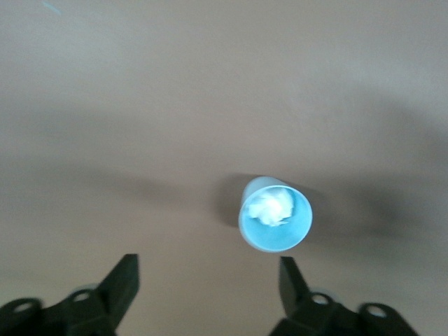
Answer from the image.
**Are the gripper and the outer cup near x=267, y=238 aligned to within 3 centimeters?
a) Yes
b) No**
b

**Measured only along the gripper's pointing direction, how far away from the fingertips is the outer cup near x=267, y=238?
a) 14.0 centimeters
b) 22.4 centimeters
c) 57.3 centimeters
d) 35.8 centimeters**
a

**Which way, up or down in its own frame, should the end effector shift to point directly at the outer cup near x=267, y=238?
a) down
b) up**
a

